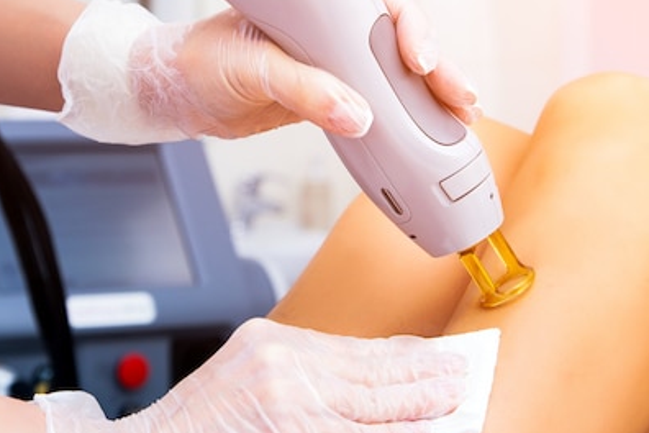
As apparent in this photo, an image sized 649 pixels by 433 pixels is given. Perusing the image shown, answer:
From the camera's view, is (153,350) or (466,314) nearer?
(466,314)

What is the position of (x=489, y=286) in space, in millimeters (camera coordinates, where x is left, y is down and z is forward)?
(-111, 47, 805)

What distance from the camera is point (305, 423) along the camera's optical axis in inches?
28.5

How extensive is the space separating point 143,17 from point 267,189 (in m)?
1.66

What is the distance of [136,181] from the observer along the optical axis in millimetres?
1767

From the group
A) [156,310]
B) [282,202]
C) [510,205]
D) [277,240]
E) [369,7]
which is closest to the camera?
[369,7]

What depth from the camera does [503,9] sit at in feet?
7.39

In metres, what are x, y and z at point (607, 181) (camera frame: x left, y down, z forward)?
(-0.20, -0.02, 0.84)

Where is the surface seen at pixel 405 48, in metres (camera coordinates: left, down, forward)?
(-0.05, -0.11, 0.75)

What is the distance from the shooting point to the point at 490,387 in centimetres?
76

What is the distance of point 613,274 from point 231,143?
1.88 m

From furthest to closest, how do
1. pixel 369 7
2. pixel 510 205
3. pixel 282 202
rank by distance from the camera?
pixel 282 202 > pixel 510 205 > pixel 369 7

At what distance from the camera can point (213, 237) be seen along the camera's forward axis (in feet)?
5.76

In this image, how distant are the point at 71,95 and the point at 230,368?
1.09 feet

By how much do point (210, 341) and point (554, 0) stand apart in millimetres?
901

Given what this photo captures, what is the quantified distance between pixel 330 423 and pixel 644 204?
0.91ft

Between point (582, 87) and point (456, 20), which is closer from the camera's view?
point (582, 87)

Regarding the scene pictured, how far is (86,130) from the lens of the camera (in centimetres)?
100

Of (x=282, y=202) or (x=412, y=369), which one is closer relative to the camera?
(x=412, y=369)

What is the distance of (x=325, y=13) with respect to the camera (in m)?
0.73

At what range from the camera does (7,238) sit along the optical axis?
165 centimetres

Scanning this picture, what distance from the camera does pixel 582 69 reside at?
205 centimetres

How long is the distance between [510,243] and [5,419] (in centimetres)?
36
